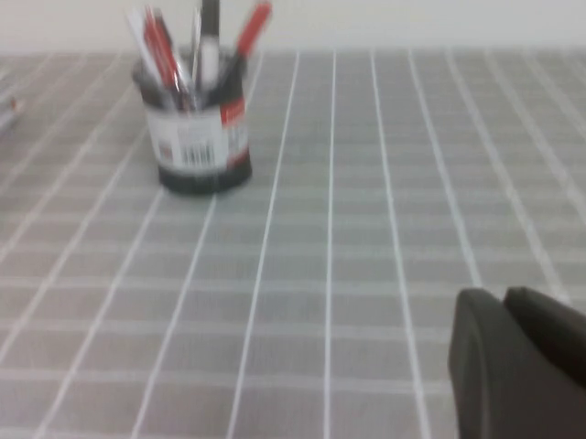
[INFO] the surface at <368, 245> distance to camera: 40.3 centimetres
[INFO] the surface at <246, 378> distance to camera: 31.0 centimetres
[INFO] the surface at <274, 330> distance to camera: 33.8 centimetres
